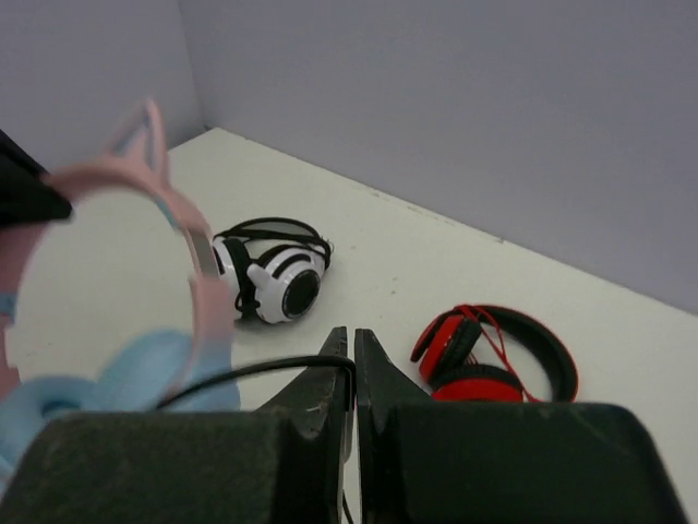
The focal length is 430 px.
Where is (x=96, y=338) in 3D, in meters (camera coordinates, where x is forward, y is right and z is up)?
(0.523, -0.317, -0.091)

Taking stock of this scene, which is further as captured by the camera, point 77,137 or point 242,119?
point 242,119

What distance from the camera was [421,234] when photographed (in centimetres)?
69.6

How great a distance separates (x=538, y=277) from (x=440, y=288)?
0.505 feet

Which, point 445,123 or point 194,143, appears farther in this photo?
point 194,143

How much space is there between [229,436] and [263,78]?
85.0 centimetres

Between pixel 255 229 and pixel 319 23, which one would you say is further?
pixel 319 23

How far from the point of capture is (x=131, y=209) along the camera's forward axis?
71.3cm

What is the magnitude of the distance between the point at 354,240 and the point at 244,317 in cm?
21.8

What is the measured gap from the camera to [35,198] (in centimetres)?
25.1

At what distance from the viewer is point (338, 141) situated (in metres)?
0.774

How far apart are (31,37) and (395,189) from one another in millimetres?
603

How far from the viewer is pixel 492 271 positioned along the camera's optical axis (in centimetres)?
64.0

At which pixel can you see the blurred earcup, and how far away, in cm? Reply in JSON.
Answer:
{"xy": [142, 370], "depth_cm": 21.6}

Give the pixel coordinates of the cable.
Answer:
(275, 365)

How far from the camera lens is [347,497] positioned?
96 millimetres

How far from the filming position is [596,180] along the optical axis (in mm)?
568

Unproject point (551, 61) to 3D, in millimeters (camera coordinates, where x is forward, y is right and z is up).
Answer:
(520, 241, 249)

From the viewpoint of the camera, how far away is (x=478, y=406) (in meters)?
0.034
